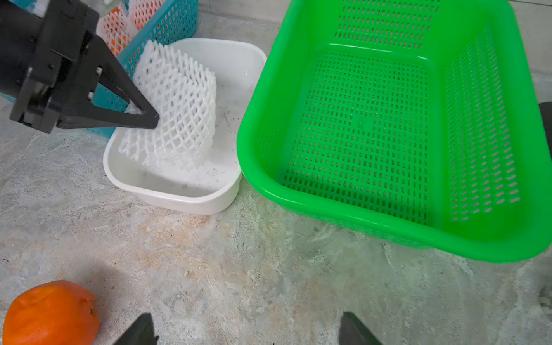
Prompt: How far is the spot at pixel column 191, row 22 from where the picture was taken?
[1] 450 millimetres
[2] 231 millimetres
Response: 1

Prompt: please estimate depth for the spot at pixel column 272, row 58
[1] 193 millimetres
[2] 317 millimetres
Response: 2

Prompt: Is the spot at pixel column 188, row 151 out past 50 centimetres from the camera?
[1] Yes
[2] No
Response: 2

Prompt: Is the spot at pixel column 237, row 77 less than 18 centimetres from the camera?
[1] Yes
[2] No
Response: 2

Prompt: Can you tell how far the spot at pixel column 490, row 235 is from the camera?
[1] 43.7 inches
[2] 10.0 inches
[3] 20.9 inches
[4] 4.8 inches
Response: 2

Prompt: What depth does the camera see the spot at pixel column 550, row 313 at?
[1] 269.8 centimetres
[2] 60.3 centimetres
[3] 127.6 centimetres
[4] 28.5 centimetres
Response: 4

